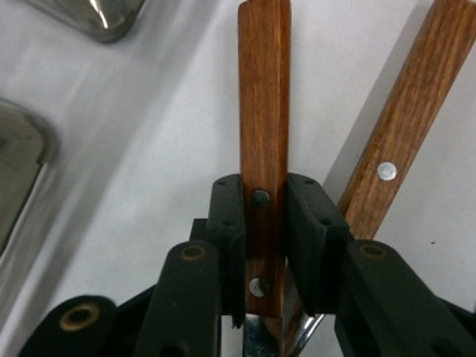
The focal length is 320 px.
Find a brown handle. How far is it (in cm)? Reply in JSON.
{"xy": [455, 18], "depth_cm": 9.9}
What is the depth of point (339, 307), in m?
0.071
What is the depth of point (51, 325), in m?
0.054
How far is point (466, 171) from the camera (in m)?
0.110
